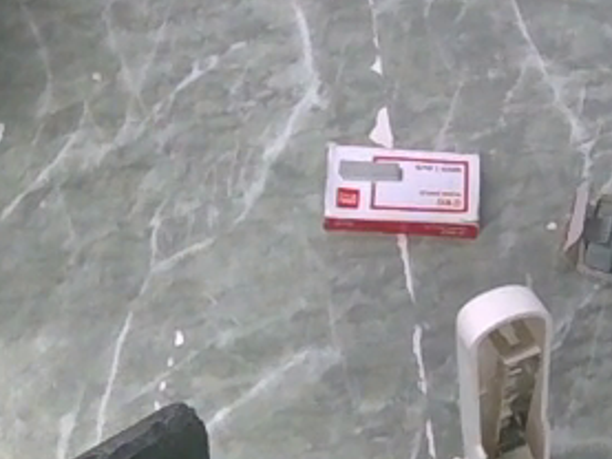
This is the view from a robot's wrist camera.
Who is nearer to the camera, pixel <588, 259> or pixel <367, 27>? Answer in a sentence.
Answer: That would be pixel <588, 259>.
If I'm looking through this camera, how far away is pixel <418, 100>, in inches? Tell me briefly.
Answer: Maybe 18.4 inches.
What's the depth to pixel <328, 422>, in inches? Answer in a sentence.
Answer: That's 15.6 inches.
